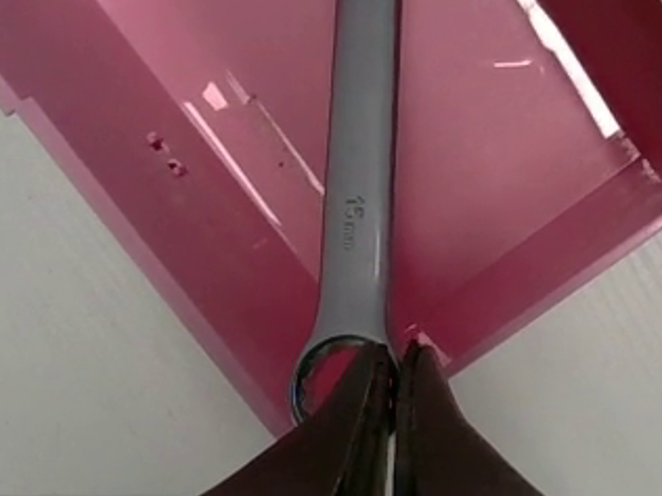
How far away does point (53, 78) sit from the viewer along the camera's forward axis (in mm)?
177

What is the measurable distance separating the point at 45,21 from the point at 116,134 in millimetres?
33

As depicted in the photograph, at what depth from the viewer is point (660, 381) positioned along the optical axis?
30.0 centimetres

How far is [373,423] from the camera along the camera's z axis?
0.353 feet

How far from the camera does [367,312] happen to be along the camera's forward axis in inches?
6.23

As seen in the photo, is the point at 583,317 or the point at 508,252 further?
the point at 583,317

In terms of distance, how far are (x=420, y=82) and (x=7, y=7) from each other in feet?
0.33

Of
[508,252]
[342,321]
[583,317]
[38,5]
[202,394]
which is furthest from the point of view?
[202,394]

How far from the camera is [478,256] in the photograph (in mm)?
227

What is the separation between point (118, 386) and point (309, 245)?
14.0 centimetres

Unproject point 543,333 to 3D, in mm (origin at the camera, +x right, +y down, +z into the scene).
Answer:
(81, 33, 305)

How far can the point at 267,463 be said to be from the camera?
92 mm

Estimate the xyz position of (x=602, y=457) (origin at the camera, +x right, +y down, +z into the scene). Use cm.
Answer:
(10.6, 8.2, 30.8)

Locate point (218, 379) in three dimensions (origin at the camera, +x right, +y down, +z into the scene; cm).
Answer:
(-4.3, 5.2, 32.7)

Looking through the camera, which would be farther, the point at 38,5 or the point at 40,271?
the point at 40,271

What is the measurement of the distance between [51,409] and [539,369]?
0.19 m

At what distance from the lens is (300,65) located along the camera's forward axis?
224 millimetres

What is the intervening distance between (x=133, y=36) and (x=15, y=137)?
0.377 feet

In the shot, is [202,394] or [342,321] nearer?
[342,321]

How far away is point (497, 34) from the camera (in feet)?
0.70

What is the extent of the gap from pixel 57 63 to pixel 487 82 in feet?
0.34

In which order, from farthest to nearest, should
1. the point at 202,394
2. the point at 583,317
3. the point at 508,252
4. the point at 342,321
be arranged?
the point at 202,394, the point at 583,317, the point at 508,252, the point at 342,321

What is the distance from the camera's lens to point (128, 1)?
0.23 meters
